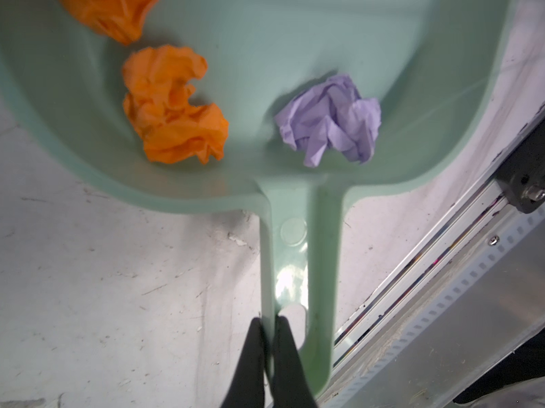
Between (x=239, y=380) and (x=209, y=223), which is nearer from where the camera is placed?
(x=239, y=380)

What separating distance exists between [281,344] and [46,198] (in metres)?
0.10

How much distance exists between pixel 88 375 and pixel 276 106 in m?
0.17

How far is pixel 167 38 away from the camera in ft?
0.23

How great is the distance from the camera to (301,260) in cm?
8.8

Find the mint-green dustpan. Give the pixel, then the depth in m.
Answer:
[302, 53], 0.086 m

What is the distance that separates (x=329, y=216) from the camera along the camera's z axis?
8.0 centimetres

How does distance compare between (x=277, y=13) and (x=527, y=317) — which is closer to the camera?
(x=277, y=13)

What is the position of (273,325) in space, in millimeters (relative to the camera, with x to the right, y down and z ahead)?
(0, 41, 83)

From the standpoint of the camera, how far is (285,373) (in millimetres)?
67

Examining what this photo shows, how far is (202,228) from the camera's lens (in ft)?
0.36

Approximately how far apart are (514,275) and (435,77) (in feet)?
1.00

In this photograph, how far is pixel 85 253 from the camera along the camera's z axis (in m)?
0.10

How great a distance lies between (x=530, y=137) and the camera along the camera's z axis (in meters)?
0.15

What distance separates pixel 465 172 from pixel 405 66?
0.09 m

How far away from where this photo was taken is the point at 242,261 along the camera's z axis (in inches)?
4.97

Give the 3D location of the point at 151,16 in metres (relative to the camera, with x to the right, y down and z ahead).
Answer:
(-0.036, -0.052, 0.067)
